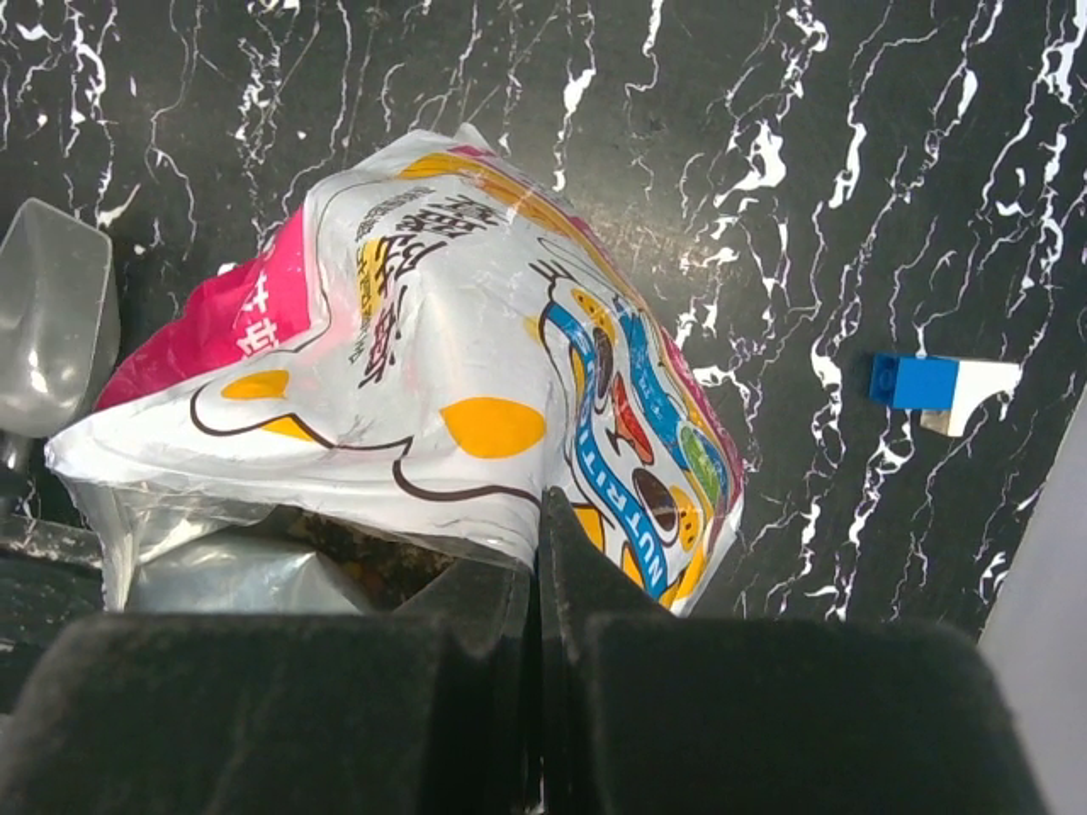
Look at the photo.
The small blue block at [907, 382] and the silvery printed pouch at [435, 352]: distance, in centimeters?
36.7 centimetres

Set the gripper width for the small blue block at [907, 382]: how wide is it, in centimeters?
3.2 centimetres

